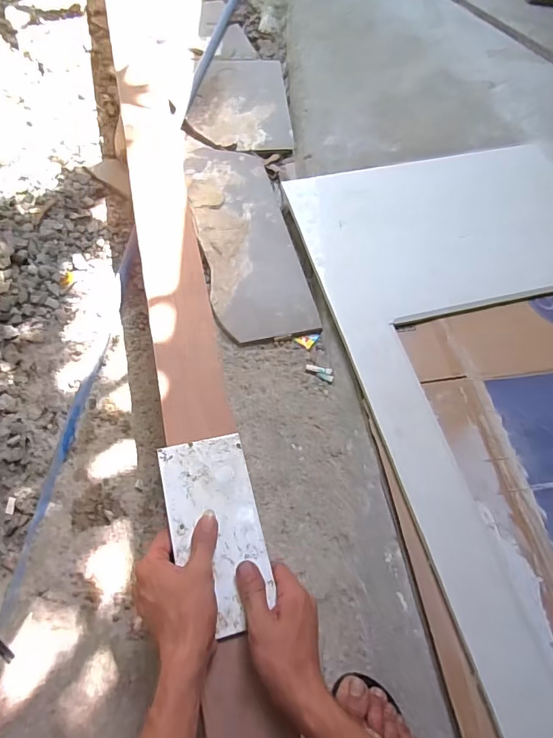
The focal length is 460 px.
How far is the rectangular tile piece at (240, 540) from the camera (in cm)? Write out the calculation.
Endpoints: (193, 441), (240, 633)
Actual size ≈ 21.7 cm
Size in pixels = √((240 - 193)² + (633 - 441)²) = 198 px
Distance = focal length × actual size / size in pixels = 460 × 21.7 / 198 = 50.4 cm
